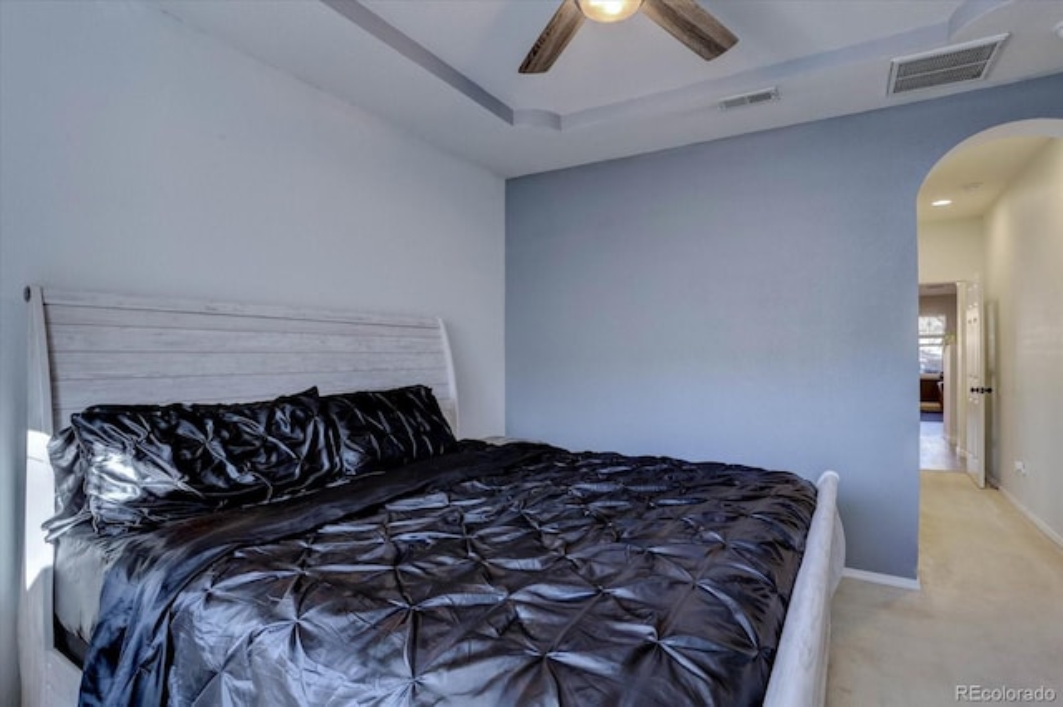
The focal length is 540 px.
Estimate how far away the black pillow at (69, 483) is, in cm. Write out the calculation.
Endpoints: (68, 425), (61, 537)
Real size ≈ 35.8 cm
Size in the image = √((68 - 61)² + (537 - 425)²) = 112 px
Depth = focal length × real size / size in the image = 540 × 35.8 / 112 = 172.6 cm
